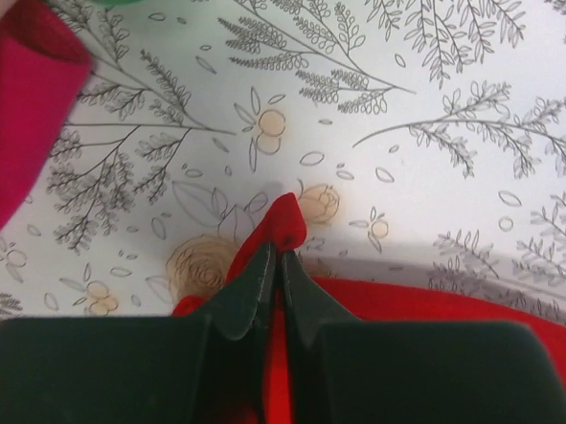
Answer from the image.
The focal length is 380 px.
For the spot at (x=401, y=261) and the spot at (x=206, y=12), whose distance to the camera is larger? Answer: Looks like the spot at (x=401, y=261).
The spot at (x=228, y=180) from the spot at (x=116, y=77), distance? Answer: I get 5.8 cm.
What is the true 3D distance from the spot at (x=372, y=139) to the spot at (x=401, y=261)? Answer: Around 5.6 cm, point to point.
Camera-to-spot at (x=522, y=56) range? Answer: It's about 14.3 cm away.
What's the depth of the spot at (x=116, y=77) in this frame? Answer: That's 14.2 cm.
